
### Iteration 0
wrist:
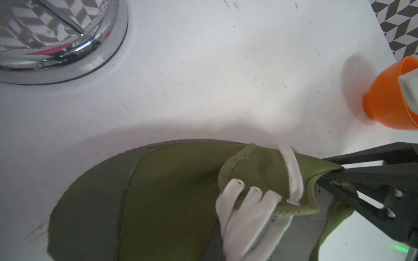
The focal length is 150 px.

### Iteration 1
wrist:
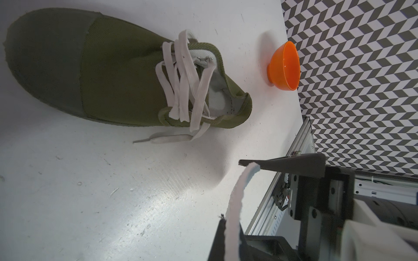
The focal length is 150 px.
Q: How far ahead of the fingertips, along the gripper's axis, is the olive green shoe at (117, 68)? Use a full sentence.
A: To be level with the olive green shoe at (117, 68), the gripper must still advance 101 millimeters.
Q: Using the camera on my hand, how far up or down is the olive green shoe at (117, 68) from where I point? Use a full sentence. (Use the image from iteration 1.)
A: The gripper's vertical error to the olive green shoe at (117, 68), expressed in its own frame, is 80 millimeters up.
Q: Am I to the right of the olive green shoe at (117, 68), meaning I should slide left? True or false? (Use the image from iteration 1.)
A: true
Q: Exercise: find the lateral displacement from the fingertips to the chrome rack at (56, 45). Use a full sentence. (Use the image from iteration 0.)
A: The left/right displacement of the chrome rack at (56, 45) relative to the tool tip is 133 millimeters left.
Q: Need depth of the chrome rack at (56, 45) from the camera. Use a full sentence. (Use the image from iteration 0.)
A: The chrome rack at (56, 45) is at a depth of 121 millimeters.
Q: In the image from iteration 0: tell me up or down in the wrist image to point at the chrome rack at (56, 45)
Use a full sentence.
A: In the gripper's camera frame, the direction toward the chrome rack at (56, 45) is up.
